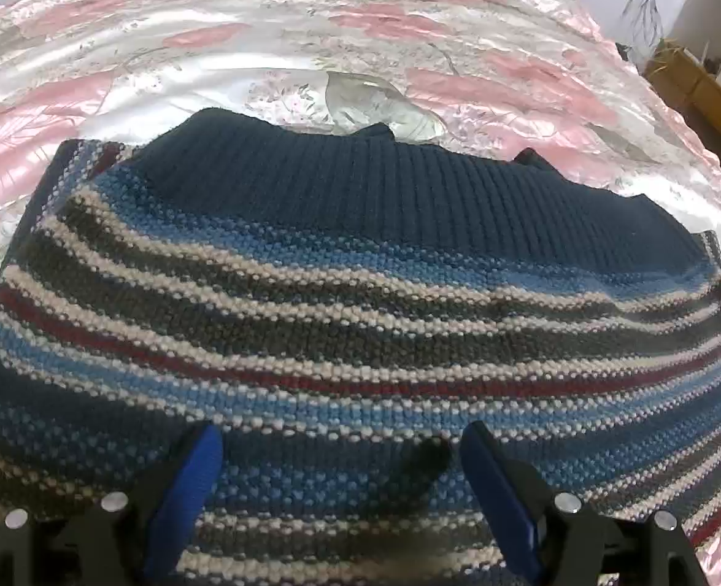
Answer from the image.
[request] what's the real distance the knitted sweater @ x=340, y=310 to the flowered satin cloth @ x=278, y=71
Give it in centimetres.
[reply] Roughly 22.0cm in a straight line.
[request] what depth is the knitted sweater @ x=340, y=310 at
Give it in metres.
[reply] Its depth is about 0.149m.
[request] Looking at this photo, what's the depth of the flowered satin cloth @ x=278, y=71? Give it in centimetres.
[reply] It's 25.7cm away.
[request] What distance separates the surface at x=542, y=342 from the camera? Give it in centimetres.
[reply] 15.4cm, roughly.
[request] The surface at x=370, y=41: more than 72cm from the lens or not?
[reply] nope
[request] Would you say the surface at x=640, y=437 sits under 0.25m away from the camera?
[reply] yep
